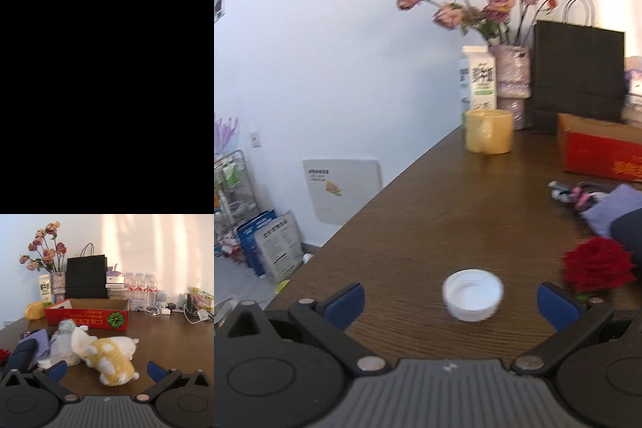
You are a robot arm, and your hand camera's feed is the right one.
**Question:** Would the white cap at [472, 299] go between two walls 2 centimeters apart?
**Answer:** no

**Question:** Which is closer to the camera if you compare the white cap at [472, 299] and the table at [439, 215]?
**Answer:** the white cap

